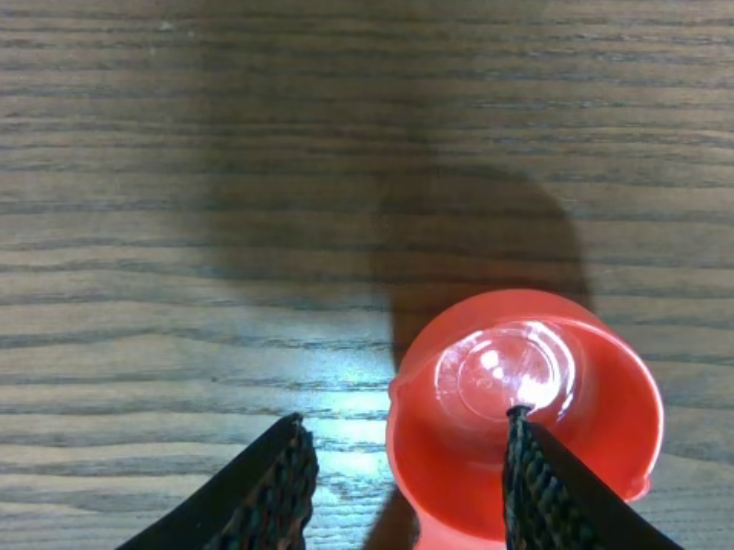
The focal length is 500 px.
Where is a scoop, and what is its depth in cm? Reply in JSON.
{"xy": [516, 349], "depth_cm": 13.2}
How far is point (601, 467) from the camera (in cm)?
12.9
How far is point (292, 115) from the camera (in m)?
0.130
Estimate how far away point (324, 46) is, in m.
0.127
